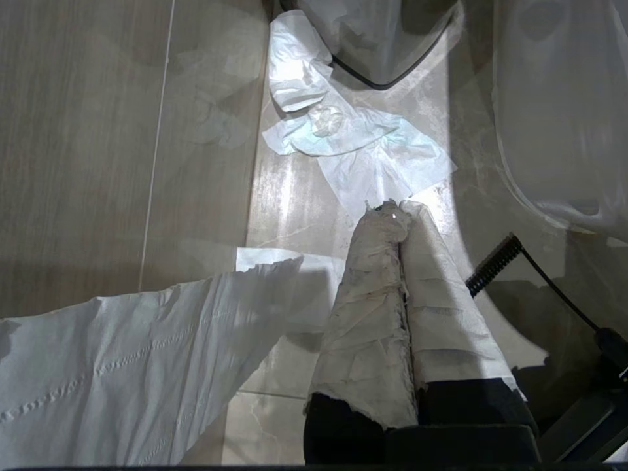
- Report the depth value at the spot at pixel (551, 374).
- roughly 55.7cm
- Report the depth value at the spot at pixel (212, 286).
- roughly 21.1cm
- Report the depth value at the spot at pixel (75, 382).
- roughly 12.1cm
